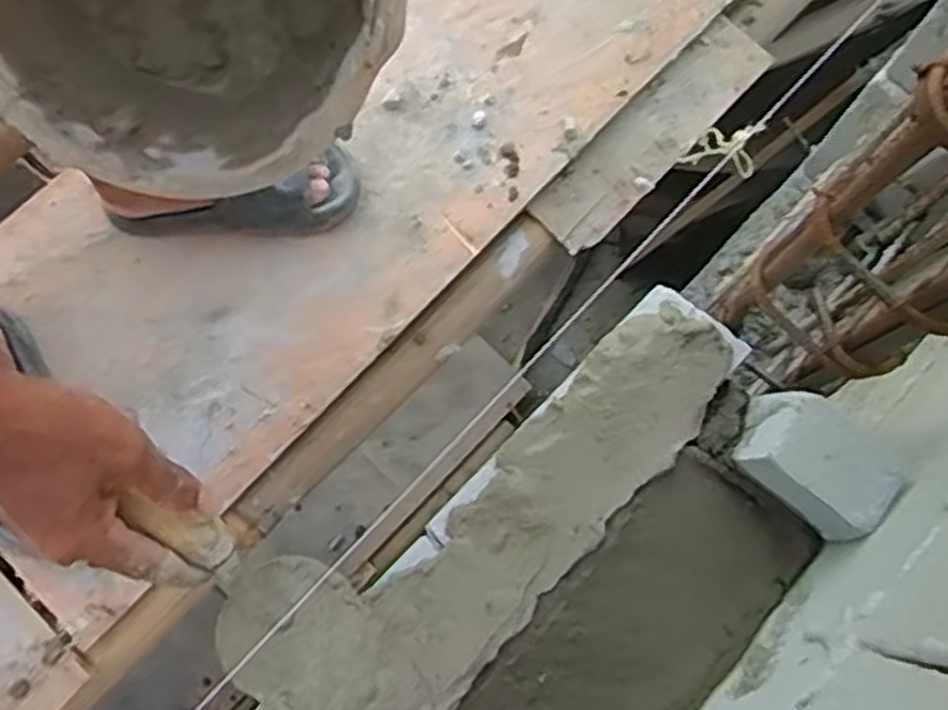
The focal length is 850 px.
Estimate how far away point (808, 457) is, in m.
0.47
